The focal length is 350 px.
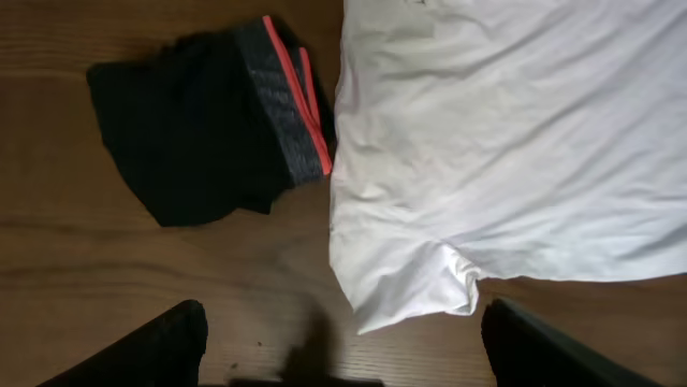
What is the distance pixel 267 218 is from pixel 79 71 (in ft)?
1.014

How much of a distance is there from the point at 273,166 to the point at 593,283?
0.430 m

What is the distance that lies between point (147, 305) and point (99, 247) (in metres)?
0.096

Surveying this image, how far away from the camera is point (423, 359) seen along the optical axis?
1.447ft

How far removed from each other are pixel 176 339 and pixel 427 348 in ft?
1.388

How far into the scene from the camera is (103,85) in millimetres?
349

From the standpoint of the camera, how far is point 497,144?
0.451m

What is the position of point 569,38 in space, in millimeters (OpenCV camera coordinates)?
(296, -205, 456)

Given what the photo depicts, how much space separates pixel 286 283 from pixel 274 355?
0.301 ft

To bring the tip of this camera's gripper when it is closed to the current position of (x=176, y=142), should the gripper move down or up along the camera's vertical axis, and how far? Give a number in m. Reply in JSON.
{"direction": "up", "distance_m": 0.085}

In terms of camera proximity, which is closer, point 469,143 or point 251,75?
point 251,75

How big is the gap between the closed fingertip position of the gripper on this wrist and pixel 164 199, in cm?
31.8

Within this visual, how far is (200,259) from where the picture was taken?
17.32 inches

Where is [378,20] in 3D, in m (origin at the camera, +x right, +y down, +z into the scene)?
(0.043, -0.225, 0.453)

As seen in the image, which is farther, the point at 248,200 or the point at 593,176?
the point at 593,176

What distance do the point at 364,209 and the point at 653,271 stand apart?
1.263 ft

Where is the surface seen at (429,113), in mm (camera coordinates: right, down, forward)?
(109, -103, 450)

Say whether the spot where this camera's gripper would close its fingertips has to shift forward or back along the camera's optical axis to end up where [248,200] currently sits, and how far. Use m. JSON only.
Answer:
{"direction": "forward", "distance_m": 0.279}

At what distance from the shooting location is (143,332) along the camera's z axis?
0.072m

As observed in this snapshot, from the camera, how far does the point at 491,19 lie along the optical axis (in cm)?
45.5

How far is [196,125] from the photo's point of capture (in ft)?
1.150

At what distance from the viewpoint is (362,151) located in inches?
17.63

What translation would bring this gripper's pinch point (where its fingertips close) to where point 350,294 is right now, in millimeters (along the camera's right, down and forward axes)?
(7, 93, 347)

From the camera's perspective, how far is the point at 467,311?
1.455ft
